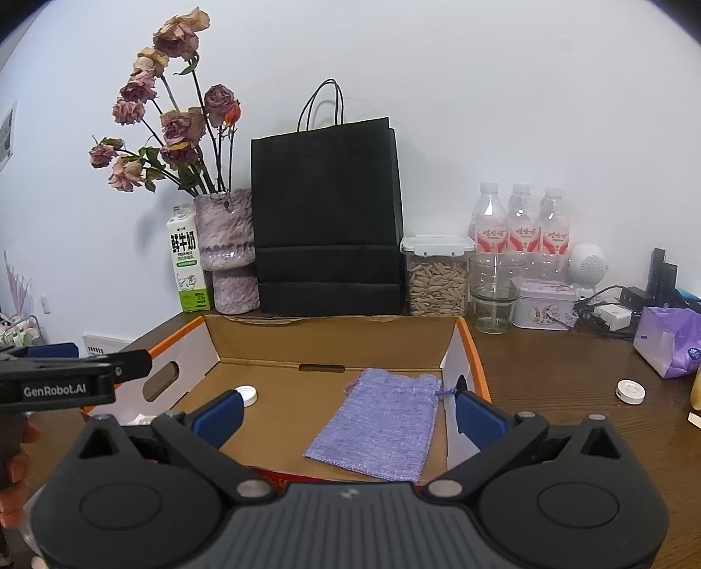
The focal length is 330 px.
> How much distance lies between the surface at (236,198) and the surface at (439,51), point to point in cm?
about 48 cm
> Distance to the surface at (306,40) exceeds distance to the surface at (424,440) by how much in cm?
about 22 cm
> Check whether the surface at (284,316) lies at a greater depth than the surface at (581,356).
yes
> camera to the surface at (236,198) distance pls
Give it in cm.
about 54 cm
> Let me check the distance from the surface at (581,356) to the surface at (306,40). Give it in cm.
about 76 cm
